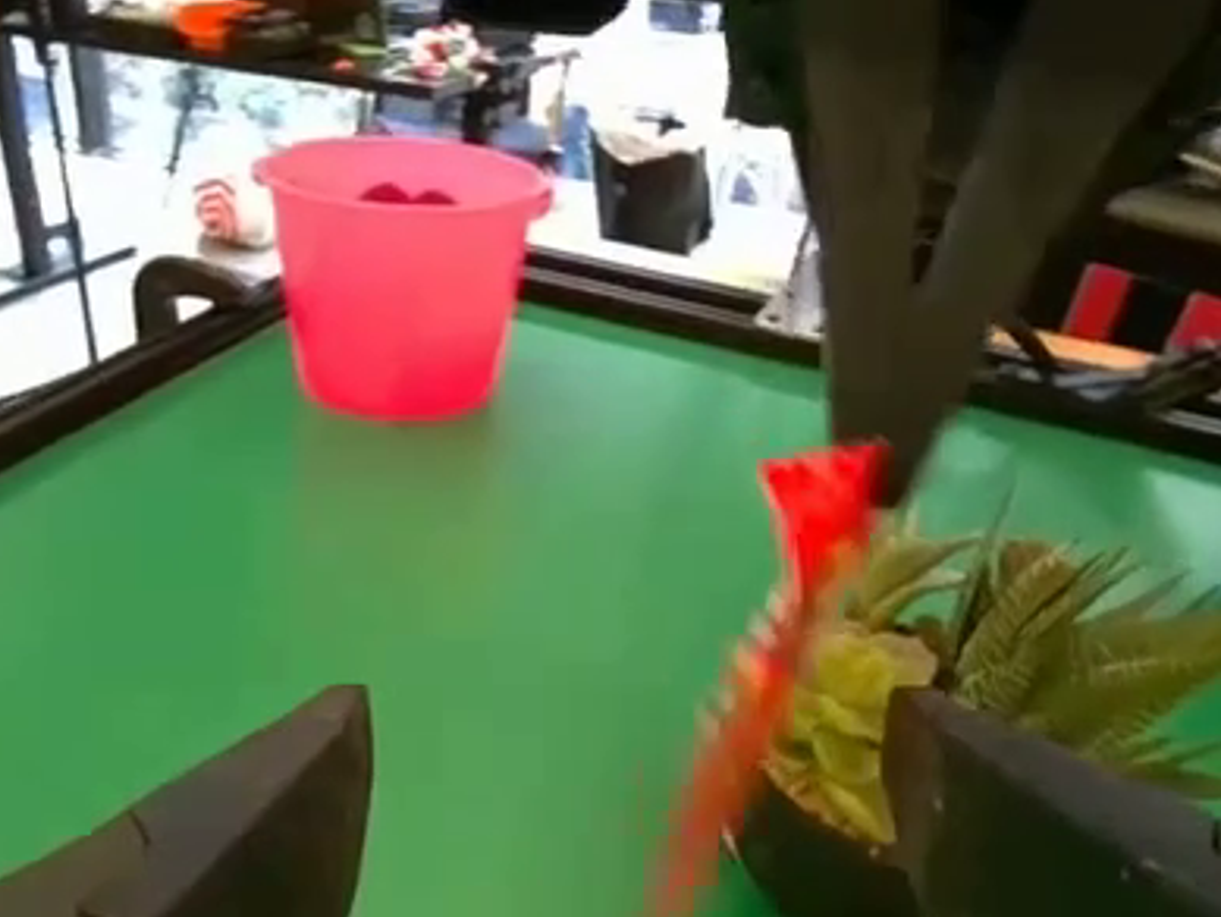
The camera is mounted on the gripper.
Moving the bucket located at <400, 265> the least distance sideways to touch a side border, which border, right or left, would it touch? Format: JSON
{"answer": "left"}
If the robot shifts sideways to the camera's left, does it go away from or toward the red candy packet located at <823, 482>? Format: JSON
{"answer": "away from"}
